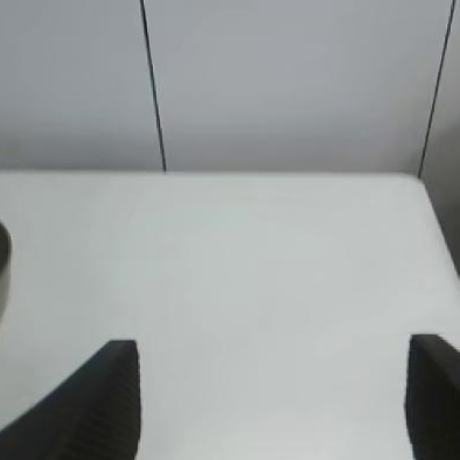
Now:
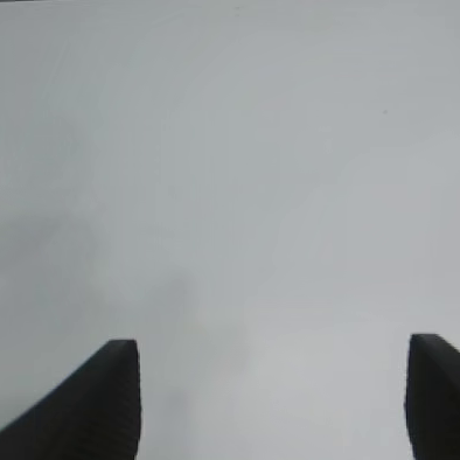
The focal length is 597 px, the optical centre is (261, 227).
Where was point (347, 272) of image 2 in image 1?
[309, 384]
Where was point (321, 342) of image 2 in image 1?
[286, 440]
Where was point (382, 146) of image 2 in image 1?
[341, 282]
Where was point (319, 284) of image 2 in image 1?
[286, 393]
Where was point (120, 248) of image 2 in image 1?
hidden
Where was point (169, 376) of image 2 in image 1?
out of view
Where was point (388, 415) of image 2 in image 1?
out of view
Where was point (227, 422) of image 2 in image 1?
out of view
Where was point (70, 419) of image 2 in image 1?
on the gripper
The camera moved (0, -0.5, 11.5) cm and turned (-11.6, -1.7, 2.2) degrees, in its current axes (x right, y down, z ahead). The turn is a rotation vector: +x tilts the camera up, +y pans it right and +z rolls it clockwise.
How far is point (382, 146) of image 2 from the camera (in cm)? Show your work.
Match in image 1: (341, 282)
Lens distortion: small
Without the rotation = (341, 282) rotated by (11.6, 1.7, -2.2) degrees = (359, 157)
Disparity in x = 359 − 382 = -23 px
Pixels from centre = 359 − 261 = 98 px
Depth = (focal length × move right − pixels from centre × move ahead) ÷ disparity = (597 × 0 − 98 × 11.5) ÷ (-23) = (0 − 1127) ÷ (-23) = -1127 ÷ (-23) = 49.0 cm
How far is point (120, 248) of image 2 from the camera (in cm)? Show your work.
Match in image 1: hidden, so can't triangulate
Depth by eye ≈ 42.0 cm
